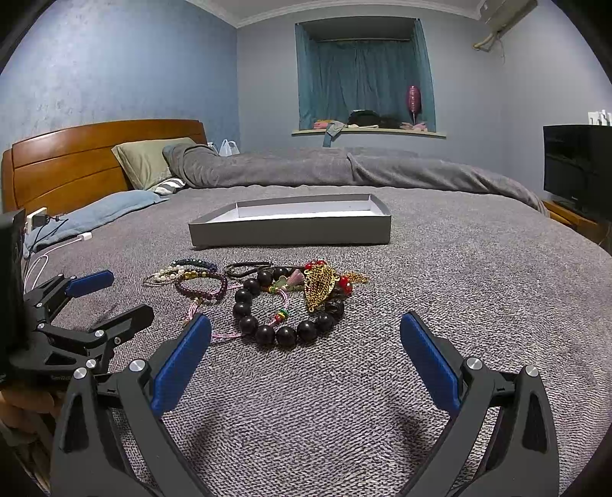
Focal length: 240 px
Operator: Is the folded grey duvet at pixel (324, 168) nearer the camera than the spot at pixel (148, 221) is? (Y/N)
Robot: N
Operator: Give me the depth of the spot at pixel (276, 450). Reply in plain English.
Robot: The range from the camera to the spot at pixel (276, 450) is 9 centimetres.
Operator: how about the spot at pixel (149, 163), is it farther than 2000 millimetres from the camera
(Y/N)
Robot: N
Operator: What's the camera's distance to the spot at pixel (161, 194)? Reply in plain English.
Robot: The spot at pixel (161, 194) sits 109 centimetres from the camera.
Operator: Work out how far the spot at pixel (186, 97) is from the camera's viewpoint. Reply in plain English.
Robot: The distance between the lens and the spot at pixel (186, 97) is 158 centimetres.
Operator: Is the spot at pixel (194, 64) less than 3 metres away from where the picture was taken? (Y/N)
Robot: Y
